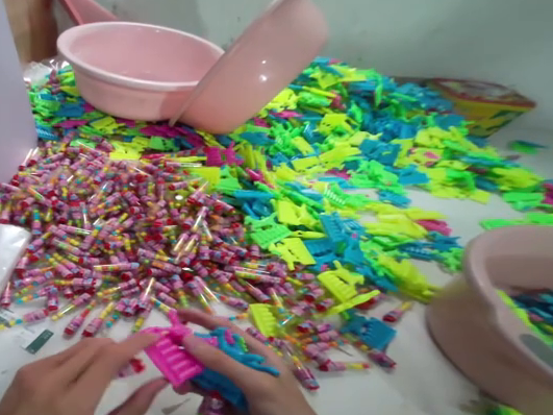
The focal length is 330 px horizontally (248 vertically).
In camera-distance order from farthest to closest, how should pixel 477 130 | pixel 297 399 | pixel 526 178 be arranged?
pixel 477 130 > pixel 526 178 > pixel 297 399

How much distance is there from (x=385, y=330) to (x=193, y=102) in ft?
1.693

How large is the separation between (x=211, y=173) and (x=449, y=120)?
0.715 m

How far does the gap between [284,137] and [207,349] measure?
0.672m

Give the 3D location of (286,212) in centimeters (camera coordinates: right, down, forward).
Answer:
(1.1, 1.0, 54.8)

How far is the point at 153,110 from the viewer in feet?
2.112

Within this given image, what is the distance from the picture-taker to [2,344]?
25.2 cm

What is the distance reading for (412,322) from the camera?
0.525 meters

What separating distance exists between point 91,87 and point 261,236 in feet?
1.659

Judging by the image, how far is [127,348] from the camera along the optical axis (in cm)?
18.3

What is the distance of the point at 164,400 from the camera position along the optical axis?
288 millimetres

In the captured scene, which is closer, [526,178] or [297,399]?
[297,399]

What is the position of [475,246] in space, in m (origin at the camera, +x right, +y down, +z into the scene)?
(0.203, 0.064, 0.502)

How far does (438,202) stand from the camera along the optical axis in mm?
856

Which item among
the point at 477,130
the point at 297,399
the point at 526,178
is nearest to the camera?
the point at 297,399

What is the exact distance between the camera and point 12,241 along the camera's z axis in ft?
1.082

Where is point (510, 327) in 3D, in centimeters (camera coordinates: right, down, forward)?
(19.3, 14.8, 40.0)

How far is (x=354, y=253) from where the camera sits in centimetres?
54.2

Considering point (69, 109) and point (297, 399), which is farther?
point (69, 109)

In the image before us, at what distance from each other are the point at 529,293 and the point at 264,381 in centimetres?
54.6

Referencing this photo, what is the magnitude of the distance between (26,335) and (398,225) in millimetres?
643

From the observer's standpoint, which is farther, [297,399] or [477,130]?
[477,130]

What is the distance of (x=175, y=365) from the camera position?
0.712 feet
